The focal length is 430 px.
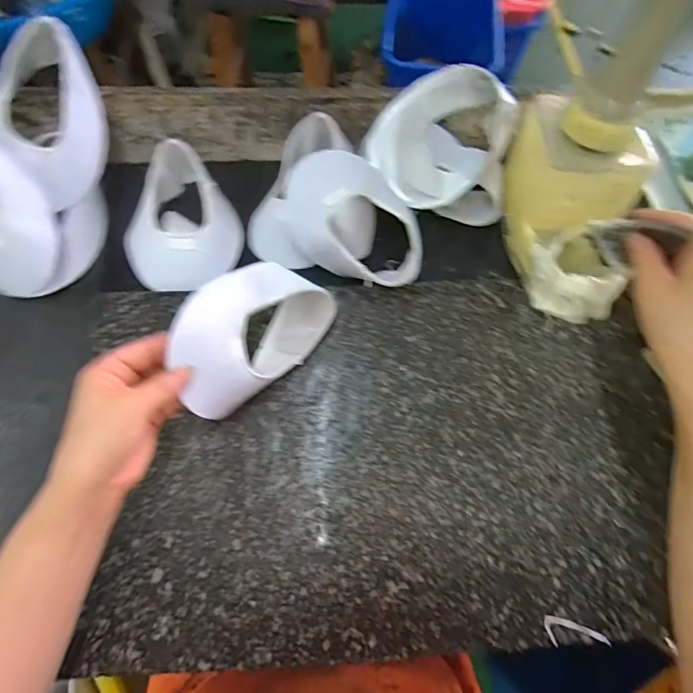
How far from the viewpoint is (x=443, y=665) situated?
453 millimetres

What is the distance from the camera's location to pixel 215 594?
367 millimetres

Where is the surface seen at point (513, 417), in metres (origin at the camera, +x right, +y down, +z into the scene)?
(0.165, 0.071, 0.428)

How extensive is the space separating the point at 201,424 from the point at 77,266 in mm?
227

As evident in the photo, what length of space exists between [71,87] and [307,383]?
1.210 feet

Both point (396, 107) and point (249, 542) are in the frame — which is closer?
point (249, 542)

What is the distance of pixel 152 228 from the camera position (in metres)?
0.481

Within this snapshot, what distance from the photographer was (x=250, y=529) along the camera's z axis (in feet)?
1.266

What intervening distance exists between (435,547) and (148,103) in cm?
54.4

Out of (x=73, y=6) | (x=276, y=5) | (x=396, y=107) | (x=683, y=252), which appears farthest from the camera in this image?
(x=276, y=5)

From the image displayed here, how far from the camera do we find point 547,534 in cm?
39.1

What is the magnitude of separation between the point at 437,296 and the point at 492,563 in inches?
10.44

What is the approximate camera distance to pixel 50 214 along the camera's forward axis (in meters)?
0.434

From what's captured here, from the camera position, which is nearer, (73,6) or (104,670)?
(104,670)

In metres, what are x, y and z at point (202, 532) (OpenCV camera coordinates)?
(-0.129, 0.166, 0.386)

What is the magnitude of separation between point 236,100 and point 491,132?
0.920 ft

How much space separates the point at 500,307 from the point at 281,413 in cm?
26.0

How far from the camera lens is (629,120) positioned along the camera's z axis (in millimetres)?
398

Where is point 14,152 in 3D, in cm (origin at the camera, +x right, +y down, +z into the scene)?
(-31.3, -18.4, 40.9)

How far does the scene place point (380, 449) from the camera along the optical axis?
1.357 ft

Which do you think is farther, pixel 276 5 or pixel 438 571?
pixel 276 5

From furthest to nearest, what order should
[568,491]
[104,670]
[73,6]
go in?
[73,6] → [568,491] → [104,670]

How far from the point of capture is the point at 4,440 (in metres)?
0.418
